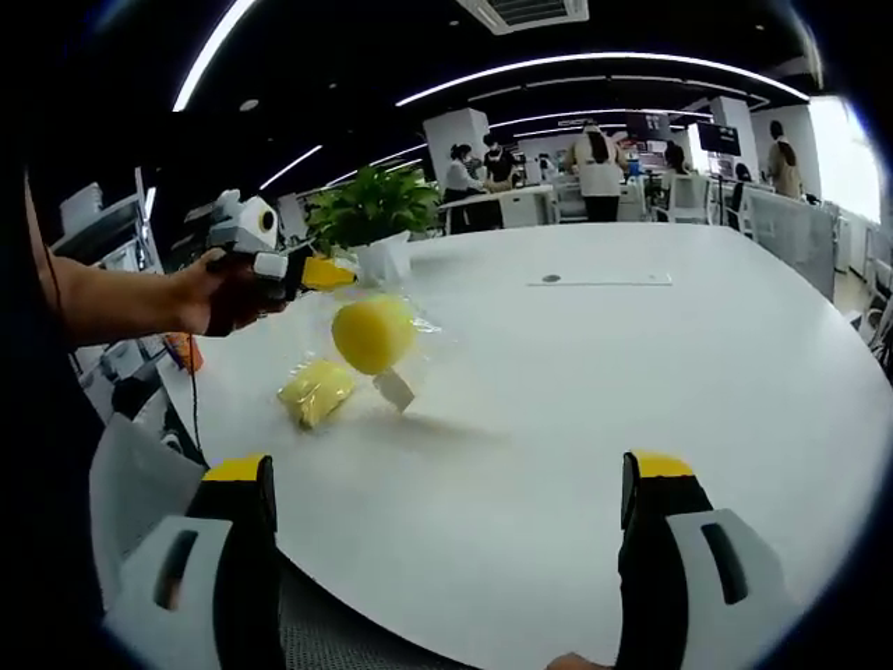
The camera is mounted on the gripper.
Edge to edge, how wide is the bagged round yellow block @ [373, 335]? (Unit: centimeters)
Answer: about 7.5 cm
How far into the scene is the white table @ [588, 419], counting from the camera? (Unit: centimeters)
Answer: about 25.1 cm
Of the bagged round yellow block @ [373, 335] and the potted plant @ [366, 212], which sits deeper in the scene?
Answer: the potted plant
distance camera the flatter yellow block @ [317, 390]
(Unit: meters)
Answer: about 0.353 m
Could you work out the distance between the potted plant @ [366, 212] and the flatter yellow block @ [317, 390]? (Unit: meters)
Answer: about 0.489 m
